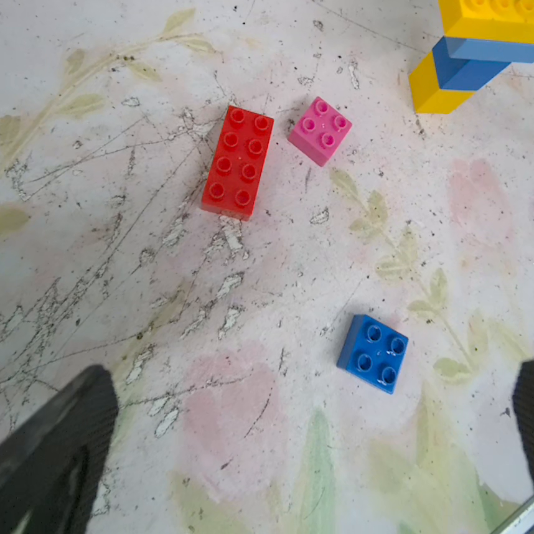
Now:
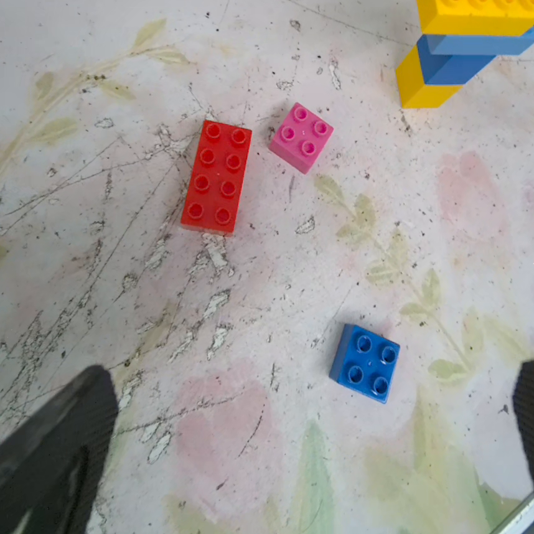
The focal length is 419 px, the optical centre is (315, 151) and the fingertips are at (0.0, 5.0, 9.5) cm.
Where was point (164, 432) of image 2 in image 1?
[172, 408]
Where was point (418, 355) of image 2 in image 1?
[424, 352]
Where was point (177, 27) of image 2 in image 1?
[206, 17]
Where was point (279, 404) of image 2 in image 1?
[287, 388]
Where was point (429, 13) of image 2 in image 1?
[453, 16]
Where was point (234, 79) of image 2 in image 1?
[257, 71]
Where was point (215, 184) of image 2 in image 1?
[237, 167]
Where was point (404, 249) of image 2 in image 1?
[414, 248]
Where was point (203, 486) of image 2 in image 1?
[207, 464]
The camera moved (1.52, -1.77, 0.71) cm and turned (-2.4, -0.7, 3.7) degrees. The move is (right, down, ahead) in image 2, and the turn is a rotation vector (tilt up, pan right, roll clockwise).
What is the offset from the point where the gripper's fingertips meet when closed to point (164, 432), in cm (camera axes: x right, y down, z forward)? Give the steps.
In image 1: (172, 408)
Lens distortion: small
Corrected for the turn = (172, 408) rotated by (2.4, 0.7, -3.7) degrees = (197, 392)
Parallax in y = 392 − 432 = -40 px
Pixels from centre = 392 − 151 = 241 px
Depth = (focal length × move down − pixels from centre × move ahead) / parallax = (419 × (-1.77) − 241 × 0.71) / (-40) = (-741.63 − 171.11) / (-40) = -912.74 / (-40) = 22.8 cm
Right of the camera ≈ -8.2 cm
Down from the camera ≈ 14.4 cm
From the fingertips = (right, down, depth) − fingertips = (-8.2, 14.4, 22.8) − (0.0, 5.0, 9.5) = (-8.2, 9.4, 13.3) cm
If I closed now, would that point be between the fingertips? no
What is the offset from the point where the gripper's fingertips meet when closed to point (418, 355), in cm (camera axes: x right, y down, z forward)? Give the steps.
In image 1: (424, 352)
Lens distortion: small
Corrected for the turn = (424, 352) rotated by (2.4, 0.7, -3.7) degrees = (439, 324)
Parallax in y = 324 − 355 = -31 px
Pixels from centre = 324 − 151 = 173 px
Depth = (focal length × move down − pixels from centre × move ahead) / parallax = (419 × (-1.77) − 173 × 0.71) / (-31) = (-741.63 − 122.83) / (-31) = -864.46 / (-31) = 27.9 cm
Right of the camera ≈ 6.9 cm
Down from the camera ≈ 12.8 cm
From the fingertips = (right, down, depth) − fingertips = (6.9, 12.8, 27.9) − (0.0, 5.0, 9.5) = (6.9, 7.8, 18.4) cm
If I closed now, would that point be between the fingertips? no
